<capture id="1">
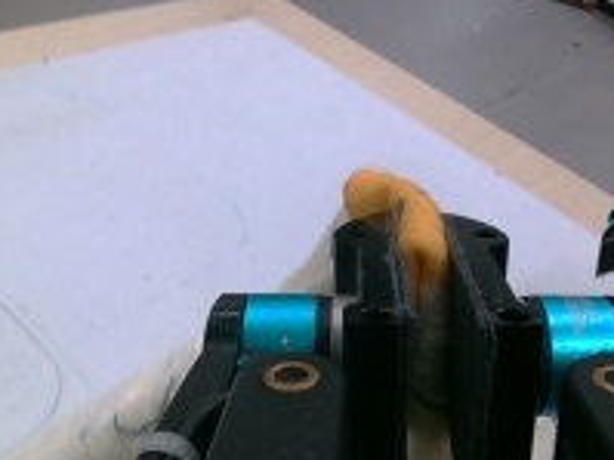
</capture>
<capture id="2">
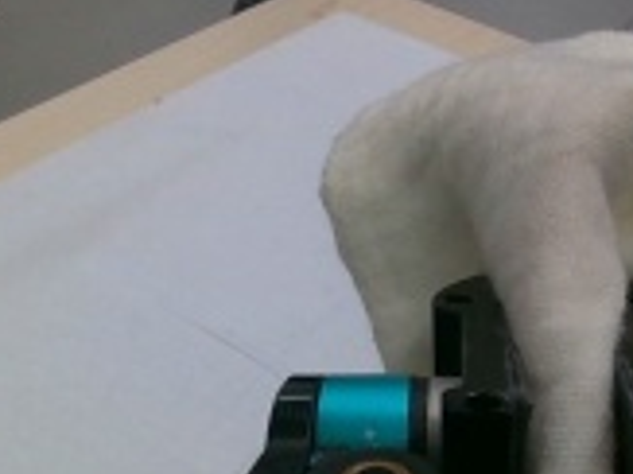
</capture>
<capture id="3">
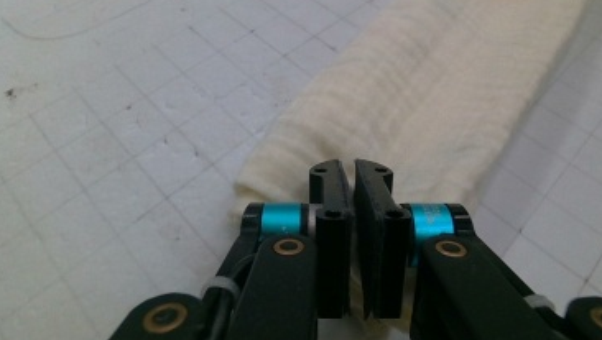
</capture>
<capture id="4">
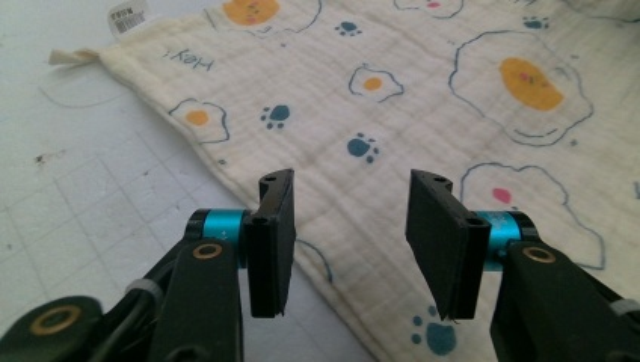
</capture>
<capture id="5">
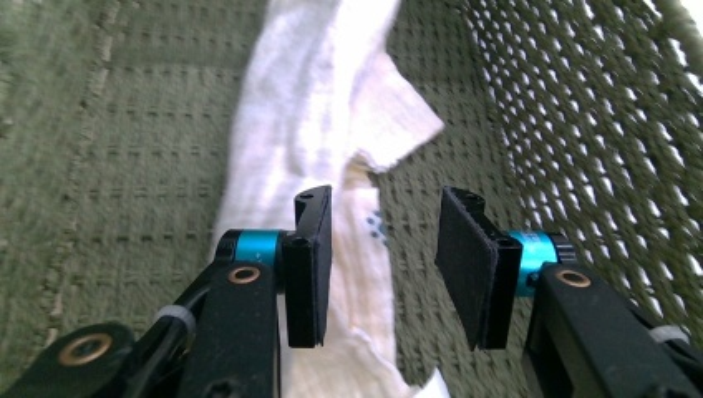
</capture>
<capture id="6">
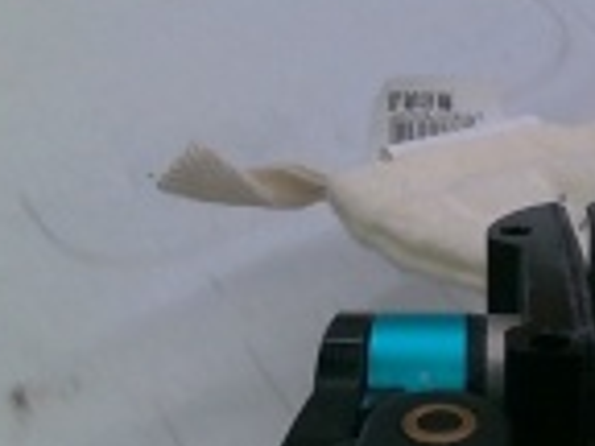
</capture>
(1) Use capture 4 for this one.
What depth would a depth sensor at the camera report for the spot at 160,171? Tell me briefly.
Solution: 5.8 inches from the camera.
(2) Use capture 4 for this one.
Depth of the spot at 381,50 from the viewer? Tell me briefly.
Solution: Its depth is about 7.7 inches.
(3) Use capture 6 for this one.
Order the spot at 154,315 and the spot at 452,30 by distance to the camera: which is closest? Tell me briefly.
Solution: The spot at 154,315, by the look of it.
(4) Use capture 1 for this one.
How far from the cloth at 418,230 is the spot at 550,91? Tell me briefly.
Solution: It comes to 91.3 inches.
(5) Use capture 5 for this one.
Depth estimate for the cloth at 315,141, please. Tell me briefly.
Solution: The cloth at 315,141 sits about 7.7 inches away.
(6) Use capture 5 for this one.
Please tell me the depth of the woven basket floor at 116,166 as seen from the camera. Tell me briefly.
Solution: Estimated at 7.3 inches.
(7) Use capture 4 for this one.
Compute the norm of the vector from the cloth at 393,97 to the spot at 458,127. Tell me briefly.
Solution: That's roughly 1.4 inches.
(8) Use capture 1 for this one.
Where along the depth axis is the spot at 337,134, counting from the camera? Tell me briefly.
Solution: Estimated at 18.5 inches.
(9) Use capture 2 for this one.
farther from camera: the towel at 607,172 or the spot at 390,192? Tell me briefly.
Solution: The spot at 390,192 is more distant.
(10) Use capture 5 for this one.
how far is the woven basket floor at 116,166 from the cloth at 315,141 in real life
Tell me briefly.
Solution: It comes to 4.1 inches.
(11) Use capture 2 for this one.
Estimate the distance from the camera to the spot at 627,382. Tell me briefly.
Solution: Close to 3.2 inches.
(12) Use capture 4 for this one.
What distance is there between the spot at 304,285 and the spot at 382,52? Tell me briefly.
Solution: That's roughly 5.7 inches.
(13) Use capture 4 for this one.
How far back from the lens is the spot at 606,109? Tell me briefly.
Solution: About 6.6 inches from the camera.
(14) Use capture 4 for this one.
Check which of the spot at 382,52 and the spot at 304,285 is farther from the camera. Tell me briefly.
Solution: The spot at 382,52 is the more distant one.
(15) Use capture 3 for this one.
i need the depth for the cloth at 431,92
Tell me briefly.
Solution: 5.7 inches or so.
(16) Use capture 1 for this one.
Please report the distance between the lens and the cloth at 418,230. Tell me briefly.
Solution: About 4.2 inches from the camera.
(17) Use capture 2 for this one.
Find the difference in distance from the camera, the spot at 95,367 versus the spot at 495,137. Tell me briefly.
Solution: My estimate is 10.9 inches.
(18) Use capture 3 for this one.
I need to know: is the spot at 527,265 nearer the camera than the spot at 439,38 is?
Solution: yes
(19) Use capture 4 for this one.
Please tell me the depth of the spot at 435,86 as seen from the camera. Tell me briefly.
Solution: 7.0 inches.
